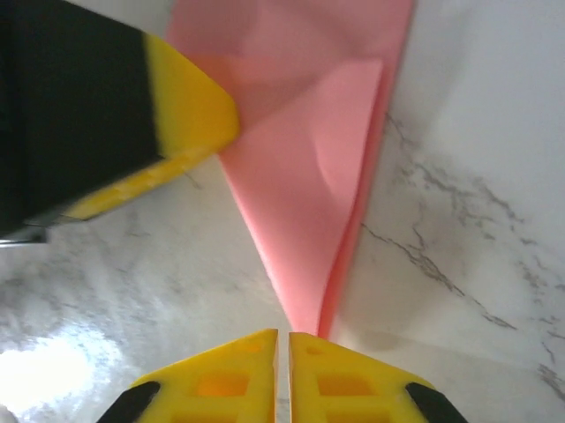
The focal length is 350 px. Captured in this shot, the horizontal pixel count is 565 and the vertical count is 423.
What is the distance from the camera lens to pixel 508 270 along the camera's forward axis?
0.087 m

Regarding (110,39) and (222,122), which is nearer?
(110,39)

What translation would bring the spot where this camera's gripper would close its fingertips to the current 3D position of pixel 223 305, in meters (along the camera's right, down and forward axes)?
(-0.024, 0.000, 0.043)

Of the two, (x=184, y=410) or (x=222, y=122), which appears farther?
(x=222, y=122)

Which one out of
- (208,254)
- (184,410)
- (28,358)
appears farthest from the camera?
(28,358)

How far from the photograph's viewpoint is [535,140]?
83 mm

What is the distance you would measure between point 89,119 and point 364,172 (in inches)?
3.01

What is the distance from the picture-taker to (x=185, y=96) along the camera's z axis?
100mm

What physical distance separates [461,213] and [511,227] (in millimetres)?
12

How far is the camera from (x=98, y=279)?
0.179 m

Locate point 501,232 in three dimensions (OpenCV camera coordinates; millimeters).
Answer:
(56, 5, 88)

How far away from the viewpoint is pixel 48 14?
85mm

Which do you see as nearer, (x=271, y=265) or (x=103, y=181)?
(x=103, y=181)

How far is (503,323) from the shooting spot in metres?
0.088

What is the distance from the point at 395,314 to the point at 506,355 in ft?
0.094

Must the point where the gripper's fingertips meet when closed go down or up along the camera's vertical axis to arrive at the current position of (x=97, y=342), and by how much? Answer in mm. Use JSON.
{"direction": "down", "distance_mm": 32}

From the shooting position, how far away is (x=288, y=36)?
117 millimetres

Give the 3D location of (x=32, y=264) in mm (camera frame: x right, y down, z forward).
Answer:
(-157, 32, 216)

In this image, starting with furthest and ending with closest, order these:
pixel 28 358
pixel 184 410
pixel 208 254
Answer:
pixel 28 358 > pixel 208 254 > pixel 184 410

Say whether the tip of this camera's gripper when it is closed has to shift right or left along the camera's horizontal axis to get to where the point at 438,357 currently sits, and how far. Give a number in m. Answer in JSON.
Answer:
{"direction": "right", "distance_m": 0.043}

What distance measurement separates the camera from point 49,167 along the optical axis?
0.083 metres

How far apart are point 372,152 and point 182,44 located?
0.094 meters

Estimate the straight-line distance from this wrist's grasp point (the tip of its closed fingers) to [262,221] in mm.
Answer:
46

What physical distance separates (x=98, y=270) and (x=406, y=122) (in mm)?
163

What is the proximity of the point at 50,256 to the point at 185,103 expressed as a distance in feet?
0.527

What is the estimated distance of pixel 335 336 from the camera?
0.112 m

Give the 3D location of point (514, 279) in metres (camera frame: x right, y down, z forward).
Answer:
(0.058, 0.017, 0.087)
